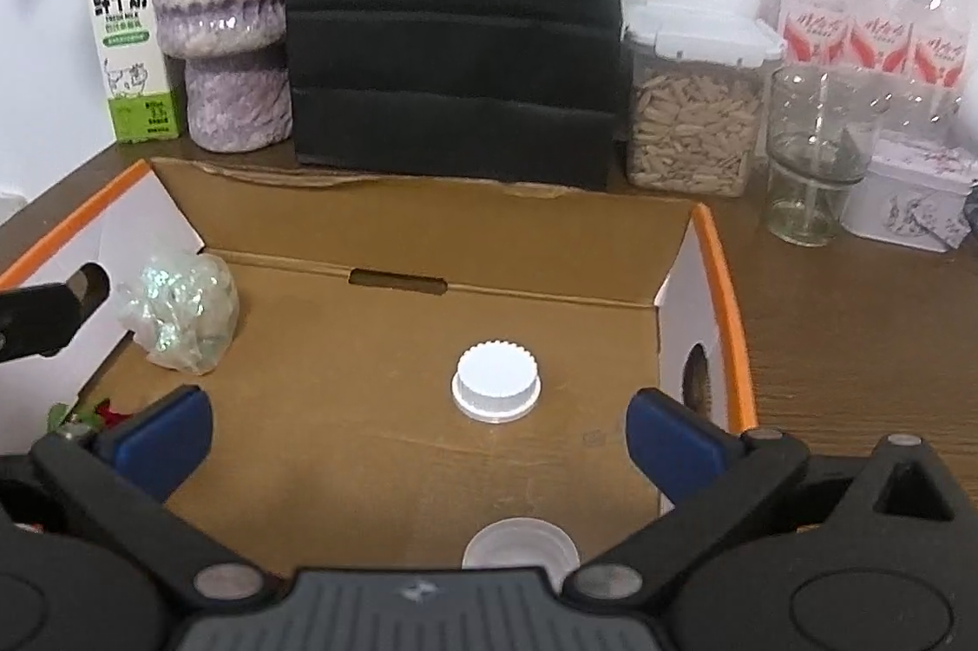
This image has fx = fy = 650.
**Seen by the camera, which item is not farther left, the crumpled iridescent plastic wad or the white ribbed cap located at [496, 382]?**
The white ribbed cap.

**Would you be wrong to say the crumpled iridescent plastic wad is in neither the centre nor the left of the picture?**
Yes.

